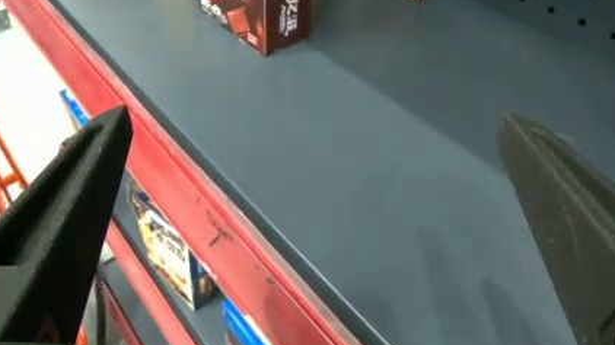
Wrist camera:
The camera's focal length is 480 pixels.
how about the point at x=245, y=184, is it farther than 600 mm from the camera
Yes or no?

no

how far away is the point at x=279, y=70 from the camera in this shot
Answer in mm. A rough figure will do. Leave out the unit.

347

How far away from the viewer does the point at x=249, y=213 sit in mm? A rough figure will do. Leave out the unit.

271

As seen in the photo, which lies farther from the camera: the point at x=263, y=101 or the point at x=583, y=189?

point at x=263, y=101

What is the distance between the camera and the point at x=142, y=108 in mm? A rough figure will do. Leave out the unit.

316

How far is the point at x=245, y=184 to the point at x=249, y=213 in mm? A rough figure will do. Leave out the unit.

18

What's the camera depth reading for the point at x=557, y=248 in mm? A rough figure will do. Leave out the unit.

100

